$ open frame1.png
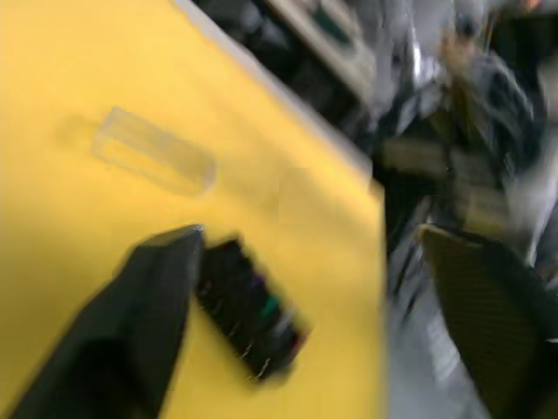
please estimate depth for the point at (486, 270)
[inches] 2.8 inches
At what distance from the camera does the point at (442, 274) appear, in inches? 3.5 inches
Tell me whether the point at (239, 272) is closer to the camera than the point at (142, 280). No
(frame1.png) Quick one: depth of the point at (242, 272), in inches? 9.2 inches
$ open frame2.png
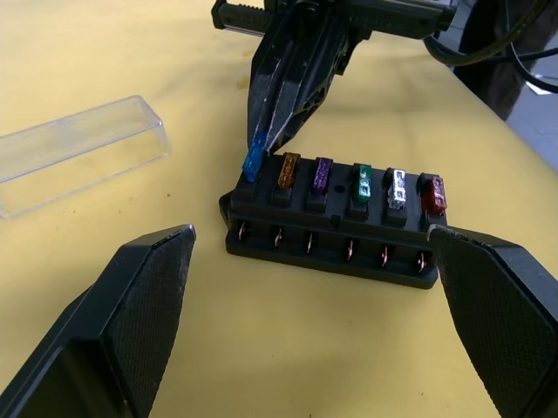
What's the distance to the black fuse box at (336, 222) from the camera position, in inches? 5.8 inches
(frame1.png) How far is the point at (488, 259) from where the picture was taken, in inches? 2.8 inches
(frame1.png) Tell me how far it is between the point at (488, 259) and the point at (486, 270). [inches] 0.1 inches
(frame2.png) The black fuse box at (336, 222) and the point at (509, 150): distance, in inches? 6.0 inches
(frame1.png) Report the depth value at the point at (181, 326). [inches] 3.4 inches
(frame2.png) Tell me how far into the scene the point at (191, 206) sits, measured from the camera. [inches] 7.0 inches
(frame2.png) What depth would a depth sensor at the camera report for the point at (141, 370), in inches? 2.7 inches
